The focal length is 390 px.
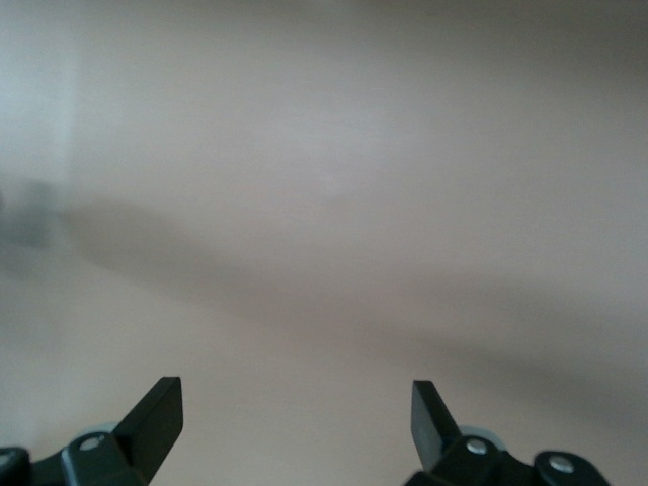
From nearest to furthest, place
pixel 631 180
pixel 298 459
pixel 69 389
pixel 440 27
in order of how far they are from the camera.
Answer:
pixel 631 180 → pixel 440 27 → pixel 298 459 → pixel 69 389

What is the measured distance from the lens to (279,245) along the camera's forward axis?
55.4cm

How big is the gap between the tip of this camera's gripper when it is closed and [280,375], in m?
0.421

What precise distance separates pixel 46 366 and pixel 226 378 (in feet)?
1.223

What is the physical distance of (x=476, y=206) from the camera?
1.534ft

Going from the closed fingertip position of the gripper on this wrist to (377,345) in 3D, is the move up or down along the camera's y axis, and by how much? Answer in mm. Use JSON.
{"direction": "down", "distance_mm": 74}

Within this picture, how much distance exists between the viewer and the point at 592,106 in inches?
16.64

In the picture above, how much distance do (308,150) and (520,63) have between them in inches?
10.69

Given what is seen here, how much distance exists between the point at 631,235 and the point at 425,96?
27.7 cm

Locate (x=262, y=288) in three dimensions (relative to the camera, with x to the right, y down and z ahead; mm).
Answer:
(-92, 63, 567)

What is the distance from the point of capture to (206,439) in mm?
610

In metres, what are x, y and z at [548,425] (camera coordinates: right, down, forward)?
(0.266, 0.217, 0.465)

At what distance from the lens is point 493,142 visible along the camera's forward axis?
17.89 inches

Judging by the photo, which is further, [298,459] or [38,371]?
[38,371]

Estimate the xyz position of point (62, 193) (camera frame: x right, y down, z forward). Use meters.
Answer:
(-0.446, -0.086, 0.655)

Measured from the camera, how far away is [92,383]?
67.0cm

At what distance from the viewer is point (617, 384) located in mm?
441

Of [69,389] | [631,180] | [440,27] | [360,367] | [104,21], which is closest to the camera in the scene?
[631,180]

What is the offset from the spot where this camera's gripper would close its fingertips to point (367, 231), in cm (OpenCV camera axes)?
(6.3, -7.7, 34.6)

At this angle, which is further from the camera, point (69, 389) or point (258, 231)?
point (69, 389)

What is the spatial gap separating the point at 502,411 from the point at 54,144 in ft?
2.621

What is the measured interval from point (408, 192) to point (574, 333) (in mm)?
253

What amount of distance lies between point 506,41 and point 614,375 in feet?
1.310

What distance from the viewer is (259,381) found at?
57.2cm

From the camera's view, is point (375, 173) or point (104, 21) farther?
point (104, 21)

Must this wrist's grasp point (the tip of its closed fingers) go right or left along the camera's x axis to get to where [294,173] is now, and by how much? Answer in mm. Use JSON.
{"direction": "left", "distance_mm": 34}

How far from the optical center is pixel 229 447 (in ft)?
1.960
